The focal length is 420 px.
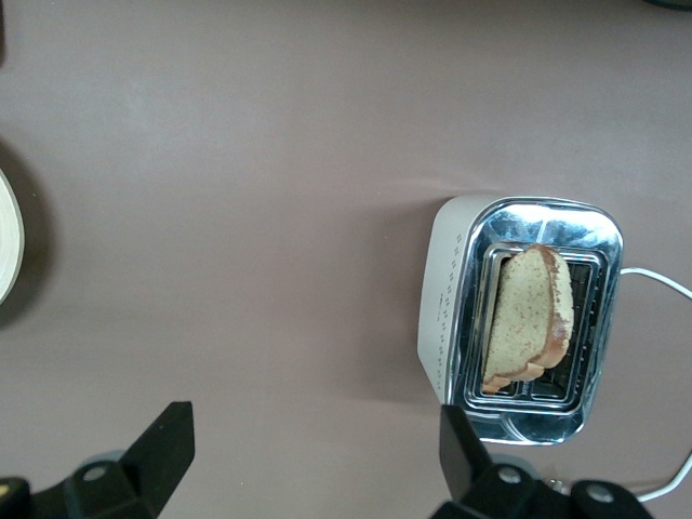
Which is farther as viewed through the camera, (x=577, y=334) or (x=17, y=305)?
(x=17, y=305)

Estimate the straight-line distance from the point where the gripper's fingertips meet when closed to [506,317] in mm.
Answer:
268

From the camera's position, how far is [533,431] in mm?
417

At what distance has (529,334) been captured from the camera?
13.25 inches

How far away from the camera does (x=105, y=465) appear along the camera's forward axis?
4.29 inches

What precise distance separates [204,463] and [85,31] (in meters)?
0.600

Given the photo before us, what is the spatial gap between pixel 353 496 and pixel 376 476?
50 mm

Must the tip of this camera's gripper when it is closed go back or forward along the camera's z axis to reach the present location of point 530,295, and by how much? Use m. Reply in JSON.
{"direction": "forward", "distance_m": 0.180}

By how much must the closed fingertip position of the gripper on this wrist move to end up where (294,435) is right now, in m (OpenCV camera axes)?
(-0.068, 0.193, 0.444)

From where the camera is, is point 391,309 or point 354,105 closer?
point 354,105

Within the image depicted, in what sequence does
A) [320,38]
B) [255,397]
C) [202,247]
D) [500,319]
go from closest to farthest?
[500,319], [320,38], [202,247], [255,397]

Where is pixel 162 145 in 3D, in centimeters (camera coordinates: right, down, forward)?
(-24.0, -15.0, 53.5)

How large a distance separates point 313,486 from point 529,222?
19.46 inches

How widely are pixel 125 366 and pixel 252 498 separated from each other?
0.272 m

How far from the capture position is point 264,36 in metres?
0.517

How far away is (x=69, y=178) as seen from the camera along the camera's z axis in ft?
1.773

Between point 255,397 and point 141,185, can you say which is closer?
point 141,185

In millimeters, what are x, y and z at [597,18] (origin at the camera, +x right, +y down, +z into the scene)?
(314, -307, 524)

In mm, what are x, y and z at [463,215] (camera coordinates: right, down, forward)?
(118, -47, 430)

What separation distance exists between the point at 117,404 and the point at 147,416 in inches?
1.80

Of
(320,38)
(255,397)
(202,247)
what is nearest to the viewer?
(320,38)

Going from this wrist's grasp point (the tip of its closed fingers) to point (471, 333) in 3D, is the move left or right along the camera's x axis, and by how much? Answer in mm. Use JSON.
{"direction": "right", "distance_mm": 130}

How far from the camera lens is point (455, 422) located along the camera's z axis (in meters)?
0.132

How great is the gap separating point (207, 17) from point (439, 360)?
1.618ft

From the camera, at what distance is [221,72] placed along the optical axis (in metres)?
0.523

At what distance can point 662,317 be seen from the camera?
591mm

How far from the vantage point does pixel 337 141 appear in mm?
540
